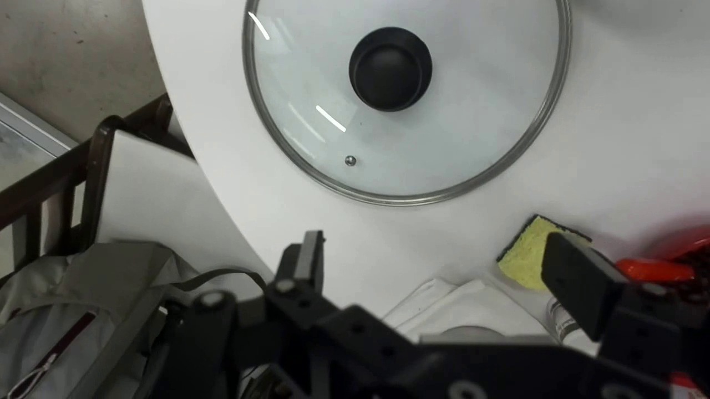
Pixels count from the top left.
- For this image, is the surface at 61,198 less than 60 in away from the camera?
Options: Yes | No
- Yes
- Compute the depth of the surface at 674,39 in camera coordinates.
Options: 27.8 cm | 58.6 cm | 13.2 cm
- 27.8 cm
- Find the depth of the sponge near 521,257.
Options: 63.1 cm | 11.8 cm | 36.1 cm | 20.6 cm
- 36.1 cm
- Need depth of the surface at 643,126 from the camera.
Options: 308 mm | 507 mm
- 308 mm
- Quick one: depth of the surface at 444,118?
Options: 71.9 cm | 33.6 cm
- 33.6 cm
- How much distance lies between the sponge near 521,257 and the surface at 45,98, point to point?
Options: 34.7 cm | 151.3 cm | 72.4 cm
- 151.3 cm
